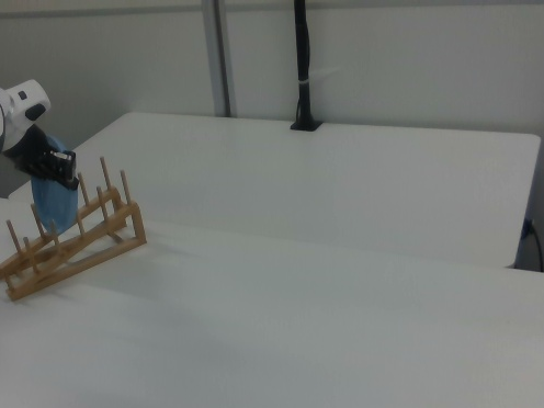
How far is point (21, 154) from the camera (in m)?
1.102
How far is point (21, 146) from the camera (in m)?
1.091
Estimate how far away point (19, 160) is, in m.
1.117
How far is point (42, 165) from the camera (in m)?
1.153
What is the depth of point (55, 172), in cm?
118.0
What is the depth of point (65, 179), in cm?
120.6
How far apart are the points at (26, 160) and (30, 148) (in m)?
0.025
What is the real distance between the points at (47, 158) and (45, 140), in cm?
3.1
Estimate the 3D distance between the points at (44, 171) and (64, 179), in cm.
3.8
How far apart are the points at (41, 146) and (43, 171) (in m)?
0.077
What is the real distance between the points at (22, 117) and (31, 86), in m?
0.061
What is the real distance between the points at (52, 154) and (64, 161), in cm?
2.5
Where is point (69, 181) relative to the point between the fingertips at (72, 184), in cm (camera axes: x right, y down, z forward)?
-0.1, -0.3, -2.7
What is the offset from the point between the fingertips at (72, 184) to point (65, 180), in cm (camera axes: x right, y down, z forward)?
-0.7, -0.4, -3.5
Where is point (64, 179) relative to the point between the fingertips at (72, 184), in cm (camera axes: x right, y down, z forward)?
-0.7, -0.5, -4.4
